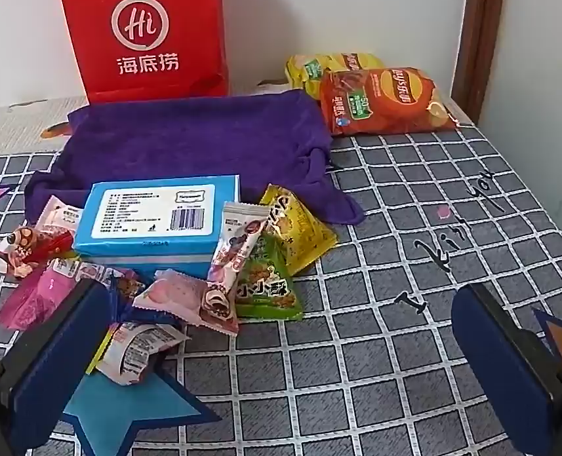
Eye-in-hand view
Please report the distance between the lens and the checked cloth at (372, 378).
12.0 inches.
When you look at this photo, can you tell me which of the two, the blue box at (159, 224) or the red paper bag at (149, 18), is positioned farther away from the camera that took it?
The red paper bag.
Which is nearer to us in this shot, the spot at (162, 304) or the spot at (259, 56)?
The spot at (162, 304).
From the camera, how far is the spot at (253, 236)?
12.4 inches.
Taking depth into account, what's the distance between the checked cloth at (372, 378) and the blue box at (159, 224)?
8.9 inches.
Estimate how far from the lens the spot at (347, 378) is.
12.0 inches.
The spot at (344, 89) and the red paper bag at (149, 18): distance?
11.5 inches.
